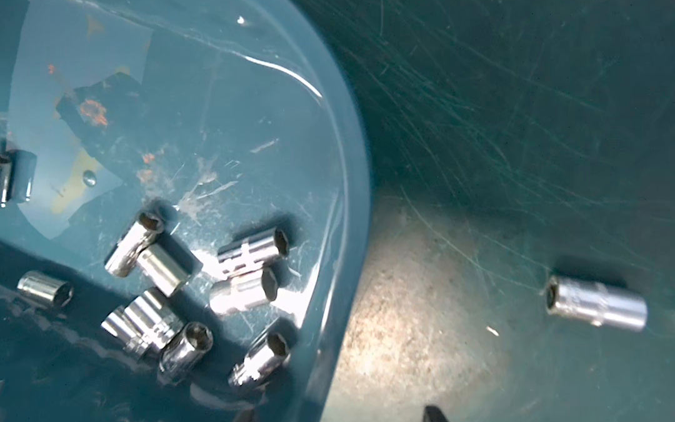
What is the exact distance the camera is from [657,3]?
0.13m

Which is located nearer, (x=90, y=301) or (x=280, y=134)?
(x=280, y=134)

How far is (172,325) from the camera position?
0.559ft

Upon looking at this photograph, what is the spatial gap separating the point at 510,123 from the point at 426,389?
0.10 m

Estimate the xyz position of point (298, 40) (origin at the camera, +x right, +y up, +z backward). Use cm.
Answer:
(-0.8, 3.2, -8.5)

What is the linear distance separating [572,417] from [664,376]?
0.107 feet

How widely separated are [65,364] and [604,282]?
0.712ft

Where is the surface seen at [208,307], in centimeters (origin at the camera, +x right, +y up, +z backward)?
(-5.4, -3.7, -17.2)

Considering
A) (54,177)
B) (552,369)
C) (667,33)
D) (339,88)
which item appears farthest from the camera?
(54,177)

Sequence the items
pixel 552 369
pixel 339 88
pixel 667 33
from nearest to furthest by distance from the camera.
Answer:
pixel 339 88 < pixel 667 33 < pixel 552 369

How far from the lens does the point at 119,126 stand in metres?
0.17

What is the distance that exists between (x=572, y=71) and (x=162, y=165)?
0.15 m

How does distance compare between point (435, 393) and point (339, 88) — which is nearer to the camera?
point (339, 88)

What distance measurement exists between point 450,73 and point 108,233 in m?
0.15

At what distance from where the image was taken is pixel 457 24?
138 millimetres

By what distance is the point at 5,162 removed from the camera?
17.6 cm

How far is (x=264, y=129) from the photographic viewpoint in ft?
0.51

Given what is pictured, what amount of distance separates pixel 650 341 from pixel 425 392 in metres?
0.08

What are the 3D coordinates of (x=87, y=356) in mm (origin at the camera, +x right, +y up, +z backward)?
(-113, -61, -186)

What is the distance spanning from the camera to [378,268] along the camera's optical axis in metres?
0.16

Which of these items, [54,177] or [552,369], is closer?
[552,369]

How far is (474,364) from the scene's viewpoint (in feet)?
0.52

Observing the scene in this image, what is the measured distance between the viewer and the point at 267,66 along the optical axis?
15.1 cm
